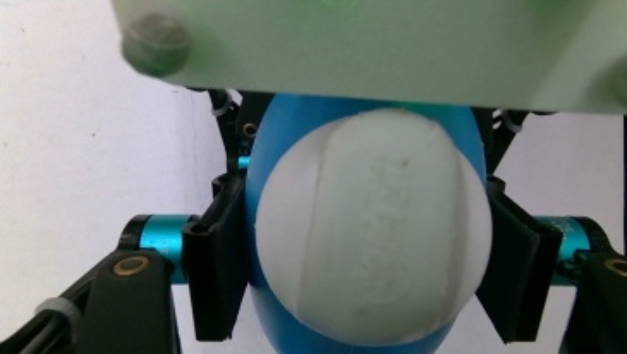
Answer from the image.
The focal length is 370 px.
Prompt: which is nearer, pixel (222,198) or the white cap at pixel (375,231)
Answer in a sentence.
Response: Comparing how far pixel (222,198) and the white cap at pixel (375,231) are from the camera, the nearer is the white cap at pixel (375,231).

